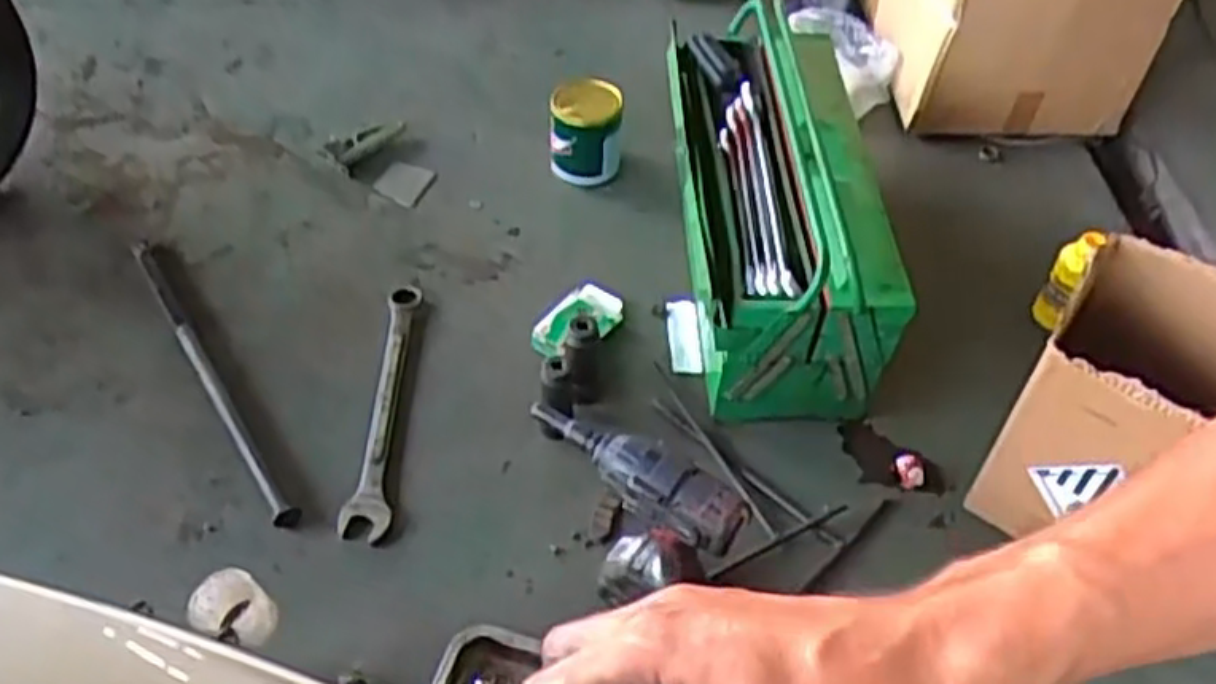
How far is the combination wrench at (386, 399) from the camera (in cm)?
130.5
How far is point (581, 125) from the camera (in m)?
1.491
